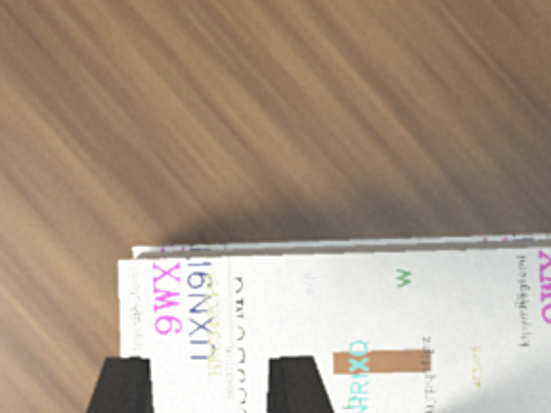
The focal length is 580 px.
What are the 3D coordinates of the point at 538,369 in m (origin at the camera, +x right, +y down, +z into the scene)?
(0.066, 0.041, 0.160)

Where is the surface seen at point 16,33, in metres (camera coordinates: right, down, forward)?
(-0.080, -0.054, 0.168)

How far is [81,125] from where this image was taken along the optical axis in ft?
0.563

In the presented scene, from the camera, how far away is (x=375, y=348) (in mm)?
154

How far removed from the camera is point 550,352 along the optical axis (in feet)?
0.524

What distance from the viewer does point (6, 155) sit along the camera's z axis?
0.555 feet

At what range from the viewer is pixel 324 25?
17.9 cm

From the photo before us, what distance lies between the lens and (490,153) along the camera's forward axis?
0.187 m

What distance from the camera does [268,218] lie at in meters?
0.180

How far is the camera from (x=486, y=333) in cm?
15.8
